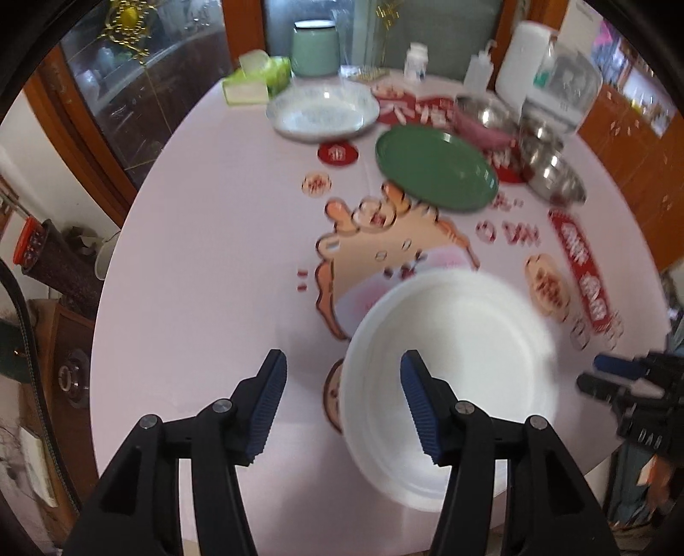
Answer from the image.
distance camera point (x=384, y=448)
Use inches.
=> Looks like 7.5 in.
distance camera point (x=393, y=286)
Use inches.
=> Looks like 9.8 in.
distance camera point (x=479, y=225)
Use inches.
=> Looks like 11.2 in.
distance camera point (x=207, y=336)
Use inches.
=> Looks like 8.8 in.
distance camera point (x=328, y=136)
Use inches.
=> Looks like 12.3 in.
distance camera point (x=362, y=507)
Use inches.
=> Looks like 6.6 in.
